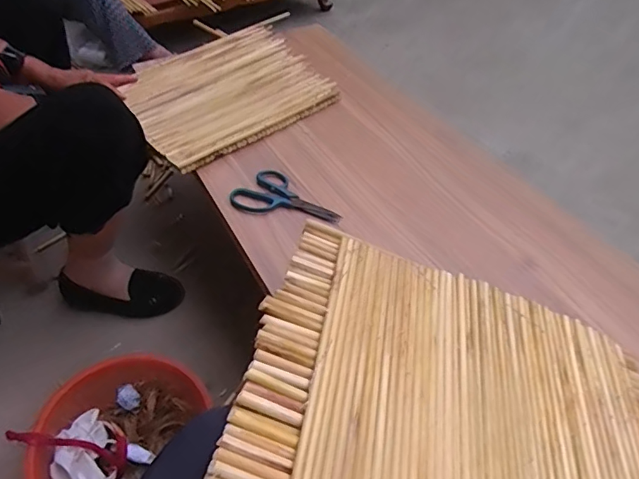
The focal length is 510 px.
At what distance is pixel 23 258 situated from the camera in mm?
1065

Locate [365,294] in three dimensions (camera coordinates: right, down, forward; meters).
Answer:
(0.048, 0.058, 0.541)

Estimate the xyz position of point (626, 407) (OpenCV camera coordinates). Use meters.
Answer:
(0.319, 0.175, 0.545)

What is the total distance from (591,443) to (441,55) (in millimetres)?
1346

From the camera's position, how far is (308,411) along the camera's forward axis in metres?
0.44

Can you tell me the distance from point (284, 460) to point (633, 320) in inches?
20.15

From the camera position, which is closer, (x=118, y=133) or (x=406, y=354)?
(x=406, y=354)

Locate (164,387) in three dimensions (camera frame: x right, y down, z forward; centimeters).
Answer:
(-25.0, 23.6, 80.2)

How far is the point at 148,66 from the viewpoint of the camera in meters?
1.07

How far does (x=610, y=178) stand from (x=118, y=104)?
1.12 metres

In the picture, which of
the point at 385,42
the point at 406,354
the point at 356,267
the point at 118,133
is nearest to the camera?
the point at 406,354

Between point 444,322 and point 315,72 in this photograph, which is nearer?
point 444,322

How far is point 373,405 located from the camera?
1.512ft

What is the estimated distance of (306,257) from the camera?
1.830ft

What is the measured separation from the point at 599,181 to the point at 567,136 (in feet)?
0.58

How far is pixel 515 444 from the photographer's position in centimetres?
48.0

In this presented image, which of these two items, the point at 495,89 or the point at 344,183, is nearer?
the point at 344,183

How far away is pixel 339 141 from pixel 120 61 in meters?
0.78

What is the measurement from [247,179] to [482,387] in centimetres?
52.3

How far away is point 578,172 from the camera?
1256 mm

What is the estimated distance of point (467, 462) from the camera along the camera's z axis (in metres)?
0.45

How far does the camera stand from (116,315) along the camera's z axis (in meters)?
0.96

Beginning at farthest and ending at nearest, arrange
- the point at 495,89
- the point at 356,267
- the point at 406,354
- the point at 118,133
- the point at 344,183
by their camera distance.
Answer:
the point at 495,89
the point at 344,183
the point at 118,133
the point at 356,267
the point at 406,354
